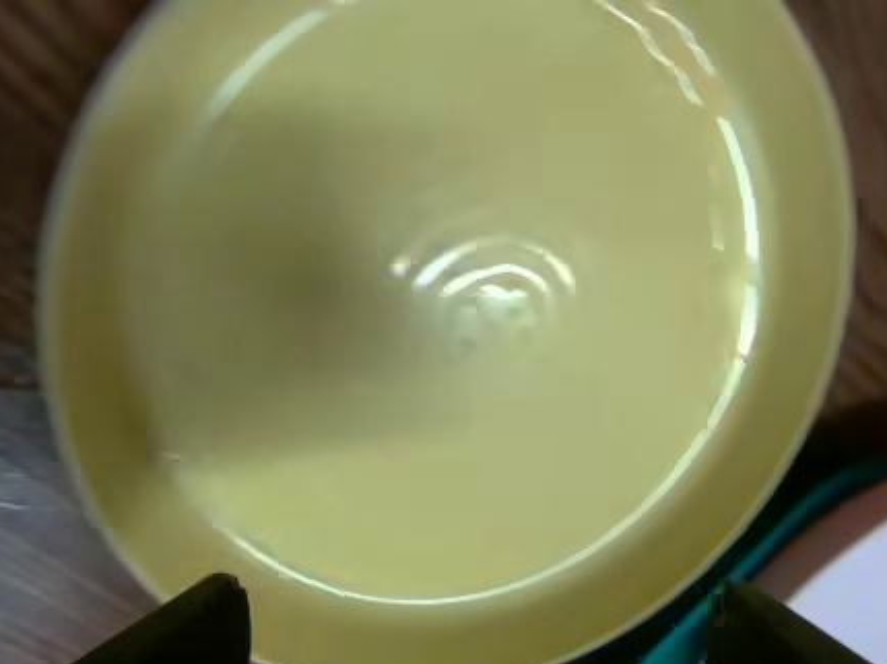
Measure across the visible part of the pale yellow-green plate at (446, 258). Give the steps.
Actual size ≈ 19.0 cm
Edge pixels: (42, 346), (836, 346)
Apparent size = 836 − 42 = 794 px
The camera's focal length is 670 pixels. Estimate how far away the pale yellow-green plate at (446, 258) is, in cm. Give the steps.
Depth = focal length × actual size / apparent size = 670 × 19.0 / 794 = 16.0 cm
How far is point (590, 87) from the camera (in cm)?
15.8
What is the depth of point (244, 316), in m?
0.148
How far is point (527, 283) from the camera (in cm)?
17.1
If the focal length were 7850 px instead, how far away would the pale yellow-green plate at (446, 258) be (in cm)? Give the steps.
Depth = focal length × actual size / apparent size = 7850 × 19.0 / 794 = 187.8 cm
